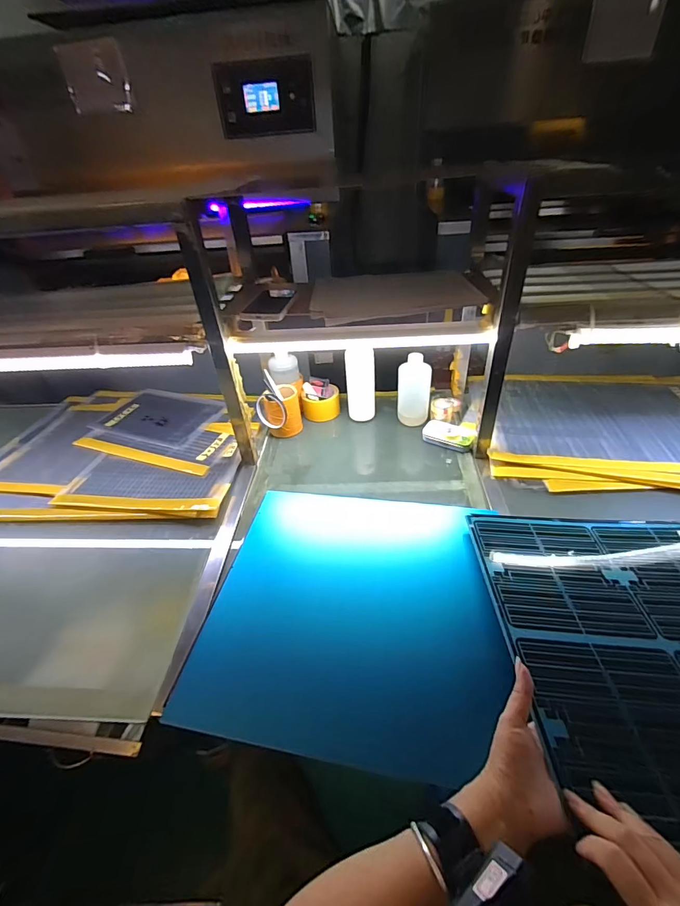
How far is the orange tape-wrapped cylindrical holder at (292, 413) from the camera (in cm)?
94.4
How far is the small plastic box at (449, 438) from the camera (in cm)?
88.1
